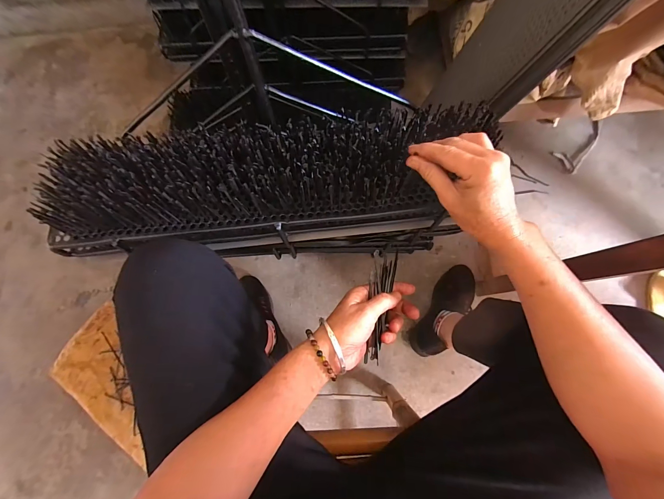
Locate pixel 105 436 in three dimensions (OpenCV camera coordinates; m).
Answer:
(-0.562, 0.463, 0.720)

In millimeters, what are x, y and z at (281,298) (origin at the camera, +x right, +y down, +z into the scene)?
(-136, 132, 787)

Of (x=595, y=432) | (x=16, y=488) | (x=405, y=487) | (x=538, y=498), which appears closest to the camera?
(x=595, y=432)

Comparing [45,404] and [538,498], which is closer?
[538,498]

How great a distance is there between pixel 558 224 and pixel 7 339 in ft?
4.987

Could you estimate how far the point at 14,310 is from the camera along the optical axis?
0.790 meters

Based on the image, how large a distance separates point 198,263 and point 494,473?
41.2 centimetres

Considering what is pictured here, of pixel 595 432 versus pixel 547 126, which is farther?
pixel 547 126

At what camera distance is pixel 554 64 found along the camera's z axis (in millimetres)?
406

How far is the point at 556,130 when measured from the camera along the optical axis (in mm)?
890

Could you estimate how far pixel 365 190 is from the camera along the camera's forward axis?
388 mm

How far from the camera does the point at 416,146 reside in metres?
0.302

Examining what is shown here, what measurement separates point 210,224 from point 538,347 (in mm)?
398

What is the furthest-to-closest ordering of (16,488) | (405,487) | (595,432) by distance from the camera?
1. (16,488)
2. (405,487)
3. (595,432)

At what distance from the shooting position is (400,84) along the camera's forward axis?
856mm

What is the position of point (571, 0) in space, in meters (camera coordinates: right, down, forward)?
(0.293, -0.305, 0.355)

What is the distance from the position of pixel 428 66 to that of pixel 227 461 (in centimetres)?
110.4

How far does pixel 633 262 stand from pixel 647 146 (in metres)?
0.837

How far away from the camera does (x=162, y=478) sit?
0.266 m

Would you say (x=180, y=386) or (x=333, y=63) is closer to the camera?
(x=180, y=386)

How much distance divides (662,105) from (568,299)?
0.983 meters

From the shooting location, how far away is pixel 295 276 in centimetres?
79.8

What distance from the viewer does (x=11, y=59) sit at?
0.982m
